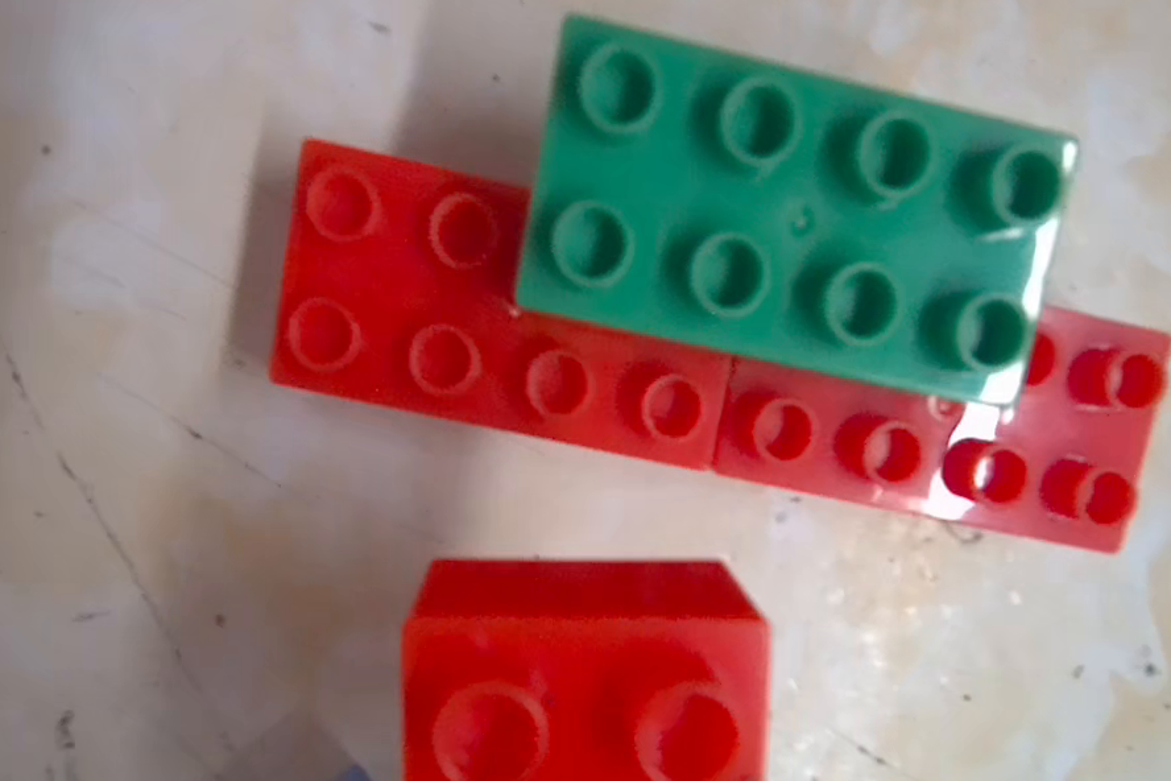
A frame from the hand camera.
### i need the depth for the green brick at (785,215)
10.4 cm.

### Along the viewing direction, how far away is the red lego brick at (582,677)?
7.2 cm.

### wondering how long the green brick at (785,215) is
6.1 cm.

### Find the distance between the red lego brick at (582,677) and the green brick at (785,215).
5.9 cm.

